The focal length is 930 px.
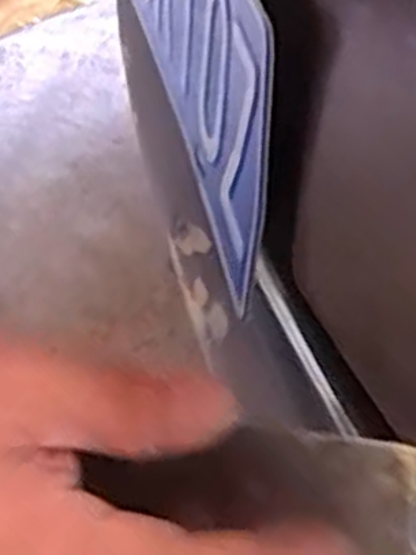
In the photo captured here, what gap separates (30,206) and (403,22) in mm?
821

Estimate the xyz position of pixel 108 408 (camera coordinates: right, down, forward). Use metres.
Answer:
(-0.026, 0.034, 0.249)

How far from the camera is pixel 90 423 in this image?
9.75 inches

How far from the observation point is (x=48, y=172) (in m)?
1.319

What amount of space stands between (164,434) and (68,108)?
4.218 feet

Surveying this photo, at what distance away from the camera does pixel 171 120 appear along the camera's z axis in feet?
2.139

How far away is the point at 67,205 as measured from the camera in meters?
1.246

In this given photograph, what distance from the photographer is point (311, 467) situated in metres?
0.251

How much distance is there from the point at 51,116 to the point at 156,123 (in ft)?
2.696

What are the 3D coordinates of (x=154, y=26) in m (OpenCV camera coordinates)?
(-0.031, -0.146, 0.527)

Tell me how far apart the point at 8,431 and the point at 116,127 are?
1.217 meters

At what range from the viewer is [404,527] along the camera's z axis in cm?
24.1

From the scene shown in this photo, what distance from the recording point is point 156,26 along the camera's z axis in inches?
20.70

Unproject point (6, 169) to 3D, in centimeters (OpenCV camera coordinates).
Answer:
(-29.3, -15.7, 133.2)

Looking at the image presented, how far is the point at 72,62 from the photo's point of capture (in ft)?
5.351

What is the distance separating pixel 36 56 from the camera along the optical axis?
65.08 inches
